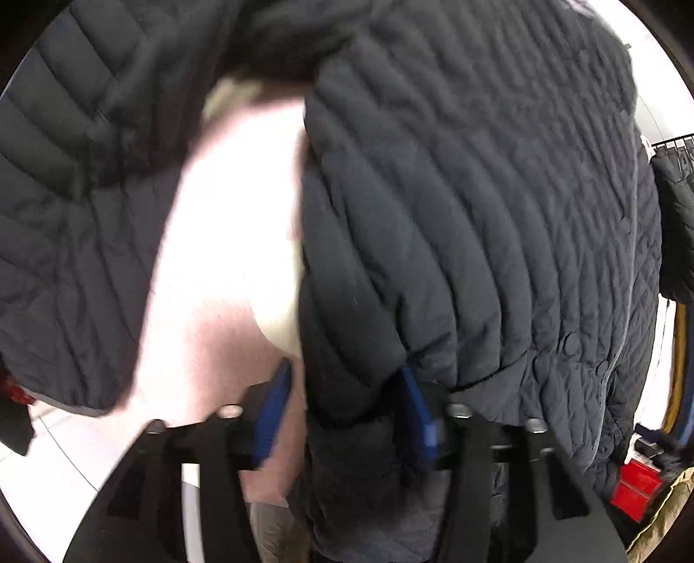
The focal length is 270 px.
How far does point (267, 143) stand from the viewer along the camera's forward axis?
0.535ft

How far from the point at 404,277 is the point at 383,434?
0.071m

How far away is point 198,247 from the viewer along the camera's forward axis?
171mm

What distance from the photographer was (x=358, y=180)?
10.6 cm

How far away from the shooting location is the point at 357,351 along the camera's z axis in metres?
0.104

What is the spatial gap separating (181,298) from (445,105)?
0.726 ft

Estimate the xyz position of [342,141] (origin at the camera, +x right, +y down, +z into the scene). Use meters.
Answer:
(-0.004, -0.072, 0.111)

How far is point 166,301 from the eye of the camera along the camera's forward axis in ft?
0.569

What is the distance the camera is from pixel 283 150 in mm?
163

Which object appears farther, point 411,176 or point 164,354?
point 164,354

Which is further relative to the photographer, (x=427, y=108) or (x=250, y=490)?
(x=250, y=490)

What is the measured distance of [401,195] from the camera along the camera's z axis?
107 mm

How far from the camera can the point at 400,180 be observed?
0.352 feet

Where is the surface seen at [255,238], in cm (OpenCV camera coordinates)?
(-6.4, -3.7, 17.0)

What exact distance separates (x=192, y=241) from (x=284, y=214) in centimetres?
7.5

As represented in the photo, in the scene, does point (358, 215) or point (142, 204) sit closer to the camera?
point (358, 215)

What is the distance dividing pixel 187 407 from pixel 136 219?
0.164 meters

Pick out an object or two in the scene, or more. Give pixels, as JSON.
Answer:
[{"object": "dark quilted jacket", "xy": [456, 195]}]
